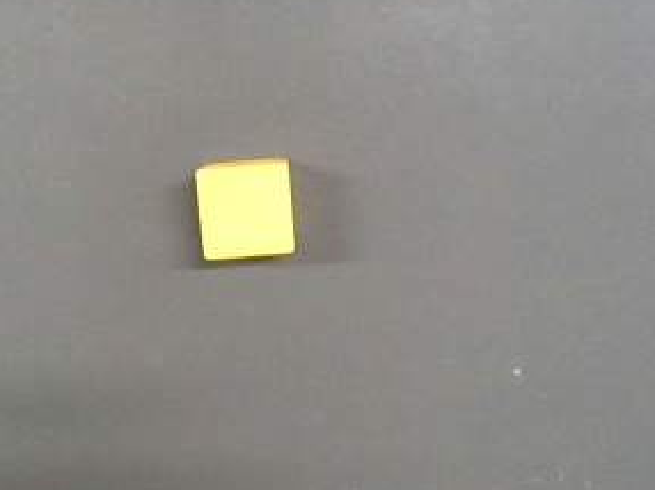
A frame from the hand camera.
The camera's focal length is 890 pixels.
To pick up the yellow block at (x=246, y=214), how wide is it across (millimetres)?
For the yellow block at (x=246, y=214), the width is 49 mm.
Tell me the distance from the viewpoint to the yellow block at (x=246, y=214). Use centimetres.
Looking through the camera, the yellow block at (x=246, y=214) is about 47.7 cm away.
